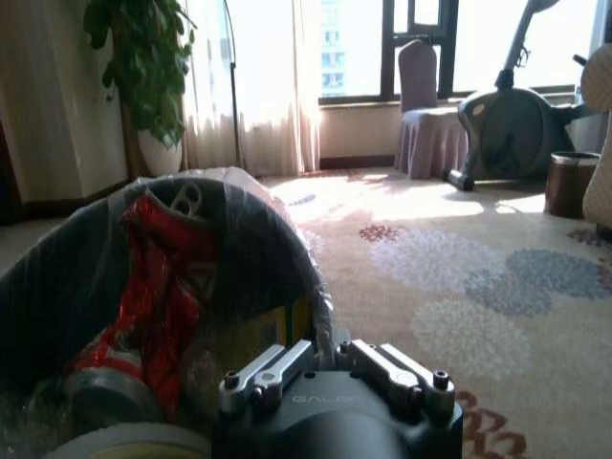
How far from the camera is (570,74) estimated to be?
9.921 ft

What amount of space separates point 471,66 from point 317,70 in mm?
1551

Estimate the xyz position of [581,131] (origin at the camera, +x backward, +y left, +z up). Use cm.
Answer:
(-244.8, -218.1, 62.3)

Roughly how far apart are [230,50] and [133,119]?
3.183 feet

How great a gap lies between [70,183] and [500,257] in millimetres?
2759

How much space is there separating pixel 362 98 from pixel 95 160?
239.9cm

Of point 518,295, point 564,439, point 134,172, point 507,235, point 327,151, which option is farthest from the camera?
point 327,151

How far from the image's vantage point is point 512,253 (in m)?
1.396

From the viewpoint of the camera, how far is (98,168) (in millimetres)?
2424

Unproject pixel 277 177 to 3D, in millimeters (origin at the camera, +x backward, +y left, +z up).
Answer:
(-2974, 291, 418)

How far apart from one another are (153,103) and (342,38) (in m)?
1.806

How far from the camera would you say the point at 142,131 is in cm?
234.8

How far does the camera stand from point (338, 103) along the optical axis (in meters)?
3.065

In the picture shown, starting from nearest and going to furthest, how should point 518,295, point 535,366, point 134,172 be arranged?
point 535,366 → point 518,295 → point 134,172

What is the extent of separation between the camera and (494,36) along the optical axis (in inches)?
118.88

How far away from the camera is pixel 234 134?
116.35 inches

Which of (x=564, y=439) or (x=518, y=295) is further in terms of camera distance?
(x=518, y=295)

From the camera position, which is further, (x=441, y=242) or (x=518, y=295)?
(x=441, y=242)

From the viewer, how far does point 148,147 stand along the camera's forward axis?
2.388 m

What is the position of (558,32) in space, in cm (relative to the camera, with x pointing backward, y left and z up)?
(-292.3, -238.4, 145.2)

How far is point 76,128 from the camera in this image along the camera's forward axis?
7.298ft

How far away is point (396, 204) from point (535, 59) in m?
2.149

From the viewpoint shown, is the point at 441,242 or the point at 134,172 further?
the point at 134,172
